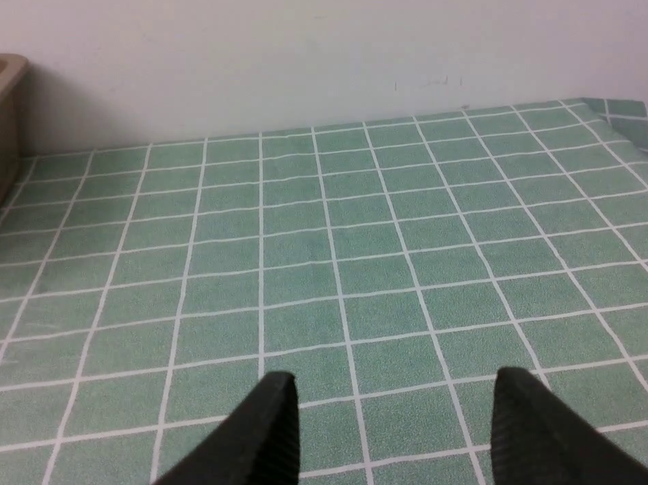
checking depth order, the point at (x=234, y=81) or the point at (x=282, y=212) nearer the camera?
the point at (x=282, y=212)

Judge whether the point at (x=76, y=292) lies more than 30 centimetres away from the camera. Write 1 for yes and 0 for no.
1

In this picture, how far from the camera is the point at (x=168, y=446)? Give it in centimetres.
around 29.7 centimetres

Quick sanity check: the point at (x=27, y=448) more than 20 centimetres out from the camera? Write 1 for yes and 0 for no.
1

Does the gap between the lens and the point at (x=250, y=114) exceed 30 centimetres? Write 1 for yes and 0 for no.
1

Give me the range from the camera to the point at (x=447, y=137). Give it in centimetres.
around 54.6 centimetres

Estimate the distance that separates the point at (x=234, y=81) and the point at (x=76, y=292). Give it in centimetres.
around 24.2 centimetres

